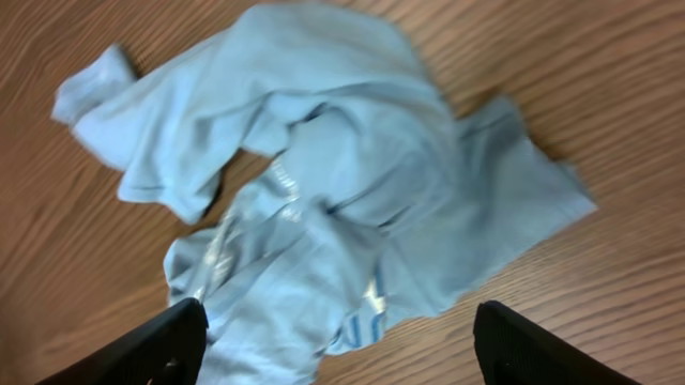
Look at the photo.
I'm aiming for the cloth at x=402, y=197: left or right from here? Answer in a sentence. Horizontally, the cloth at x=402, y=197 is offset from the gripper to the right.
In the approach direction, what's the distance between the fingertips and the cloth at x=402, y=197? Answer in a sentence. Ignoring sideways offset, the cloth at x=402, y=197 is ahead of the fingertips along the approach axis by 138 millimeters.
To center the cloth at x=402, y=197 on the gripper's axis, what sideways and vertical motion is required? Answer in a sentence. It's 42 millimeters right and 29 millimeters down in the gripper's frame.
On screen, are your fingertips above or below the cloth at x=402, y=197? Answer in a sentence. The fingertips appear below the cloth at x=402, y=197 in the image.
